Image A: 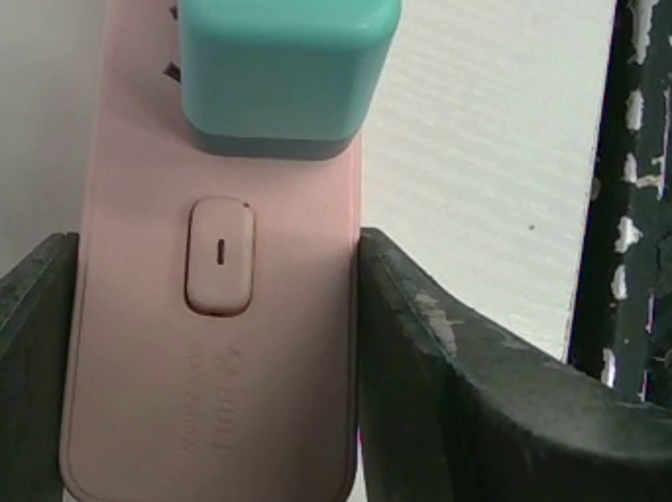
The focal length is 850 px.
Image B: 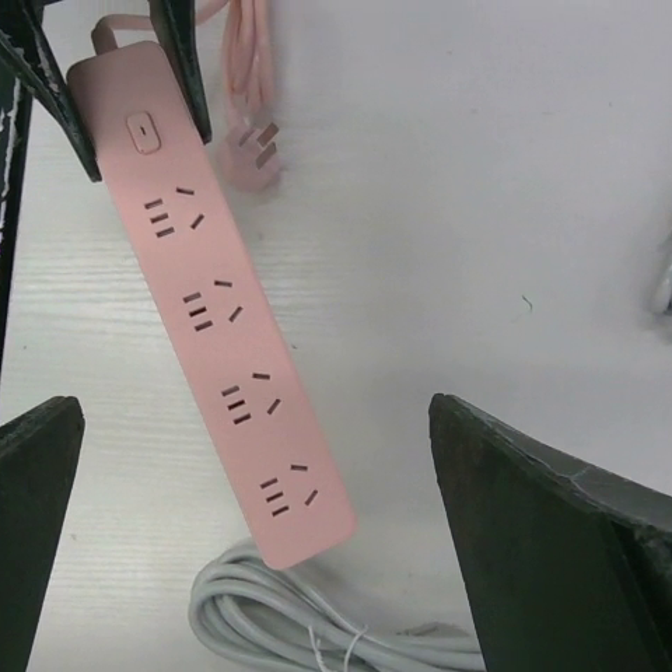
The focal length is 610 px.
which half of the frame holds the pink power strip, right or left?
left
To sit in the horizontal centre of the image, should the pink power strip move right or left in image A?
right
